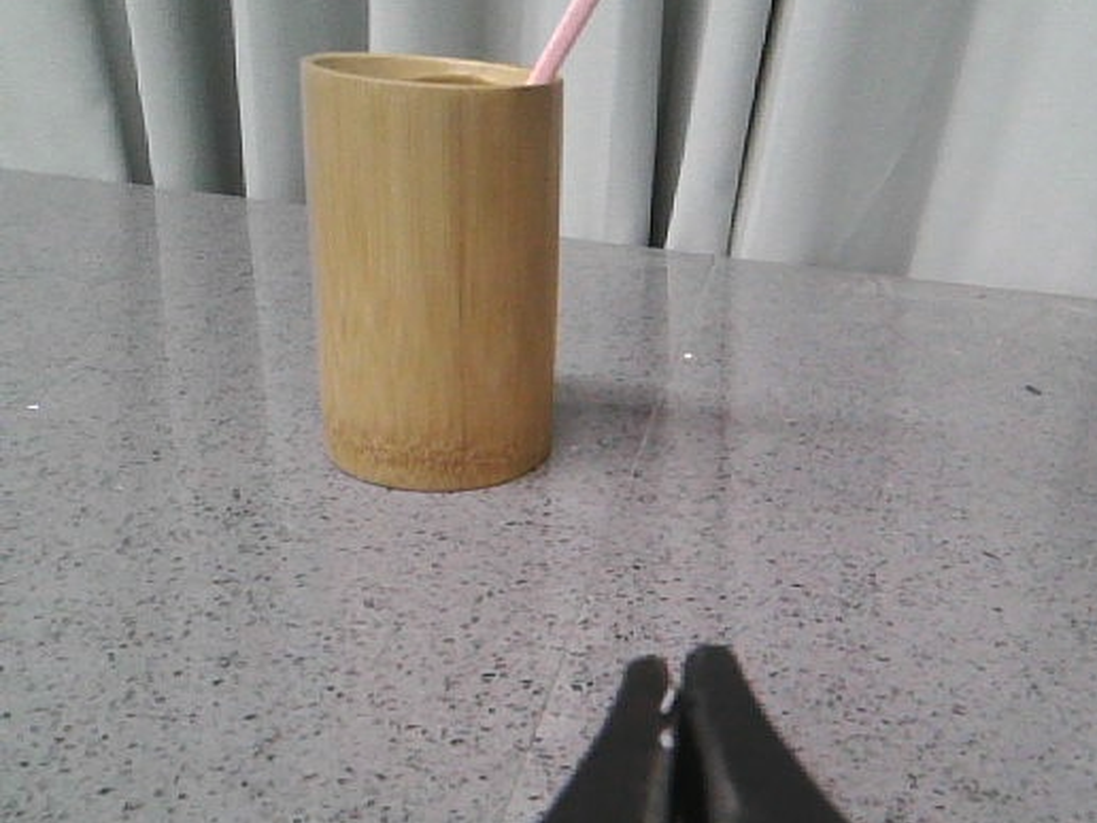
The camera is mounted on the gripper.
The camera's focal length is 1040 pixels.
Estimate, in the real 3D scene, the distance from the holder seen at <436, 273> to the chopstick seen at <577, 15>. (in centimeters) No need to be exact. 9cm
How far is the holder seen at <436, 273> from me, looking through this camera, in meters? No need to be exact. 0.31m
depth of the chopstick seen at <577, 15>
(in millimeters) 311mm
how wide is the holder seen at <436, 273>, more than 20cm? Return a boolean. False
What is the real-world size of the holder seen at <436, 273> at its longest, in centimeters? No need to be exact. 15cm
